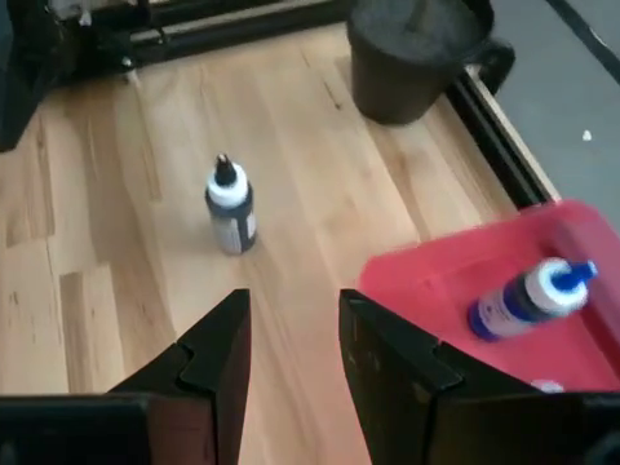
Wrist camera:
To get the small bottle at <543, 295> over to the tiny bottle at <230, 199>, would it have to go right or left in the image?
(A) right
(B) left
B
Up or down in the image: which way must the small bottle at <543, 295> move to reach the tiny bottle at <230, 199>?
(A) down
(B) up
B
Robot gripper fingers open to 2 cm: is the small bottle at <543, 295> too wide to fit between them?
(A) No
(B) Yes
B
